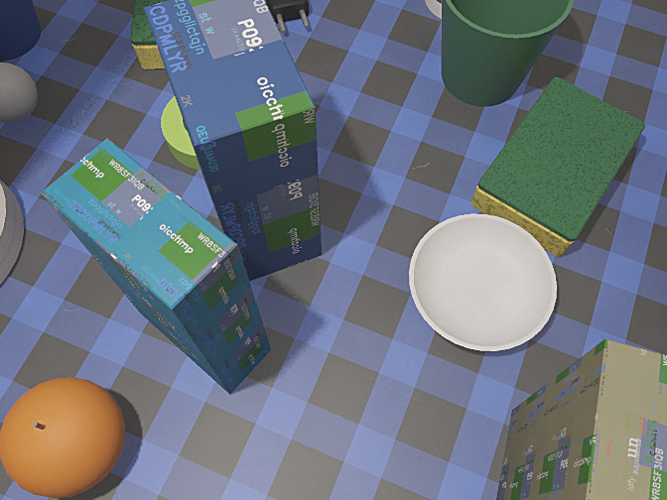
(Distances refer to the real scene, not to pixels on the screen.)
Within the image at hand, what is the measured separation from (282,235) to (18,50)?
287mm

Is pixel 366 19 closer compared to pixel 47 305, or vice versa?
pixel 47 305

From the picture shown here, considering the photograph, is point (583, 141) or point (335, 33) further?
point (335, 33)

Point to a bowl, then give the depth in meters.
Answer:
[482, 282], 0.438 meters

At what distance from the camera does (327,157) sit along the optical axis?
484 millimetres

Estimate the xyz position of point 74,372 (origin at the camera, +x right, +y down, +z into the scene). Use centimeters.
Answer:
(-16.4, 7.8, 41.8)

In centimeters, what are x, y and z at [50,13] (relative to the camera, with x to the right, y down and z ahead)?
(-23.4, -19.5, 54.2)

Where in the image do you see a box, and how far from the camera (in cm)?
(165, 261), 27.2 cm

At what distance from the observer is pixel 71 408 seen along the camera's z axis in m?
0.352

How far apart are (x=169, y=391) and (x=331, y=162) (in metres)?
0.198

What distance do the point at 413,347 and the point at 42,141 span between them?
31.3 cm

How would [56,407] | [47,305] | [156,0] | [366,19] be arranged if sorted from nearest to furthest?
[56,407]
[47,305]
[156,0]
[366,19]

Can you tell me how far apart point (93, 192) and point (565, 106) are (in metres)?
0.334

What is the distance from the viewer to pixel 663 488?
24.0 cm

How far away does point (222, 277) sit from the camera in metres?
0.285

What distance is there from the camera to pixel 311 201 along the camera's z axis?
377mm

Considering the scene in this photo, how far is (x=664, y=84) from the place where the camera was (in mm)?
512

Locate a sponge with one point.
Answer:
(558, 165)

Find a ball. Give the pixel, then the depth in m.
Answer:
(4,92), 0.463 m

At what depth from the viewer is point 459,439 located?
0.399 meters

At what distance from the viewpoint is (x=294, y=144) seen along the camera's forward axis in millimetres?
319
